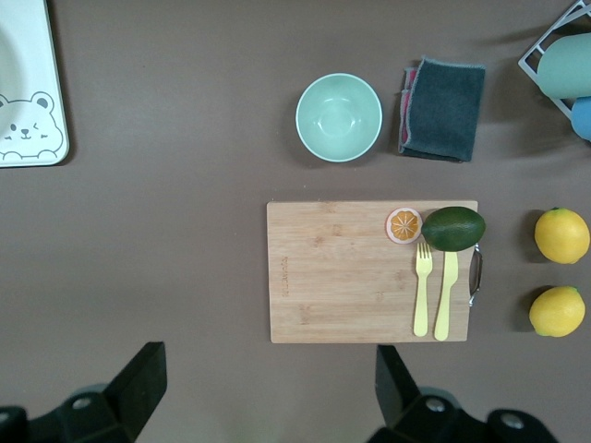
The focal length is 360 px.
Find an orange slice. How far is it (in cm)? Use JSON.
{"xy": [404, 221], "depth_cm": 55.4}
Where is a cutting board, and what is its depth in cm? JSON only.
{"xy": [343, 281], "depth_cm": 57.8}
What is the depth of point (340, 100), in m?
0.522
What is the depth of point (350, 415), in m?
0.633
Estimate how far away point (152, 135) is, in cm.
55.6
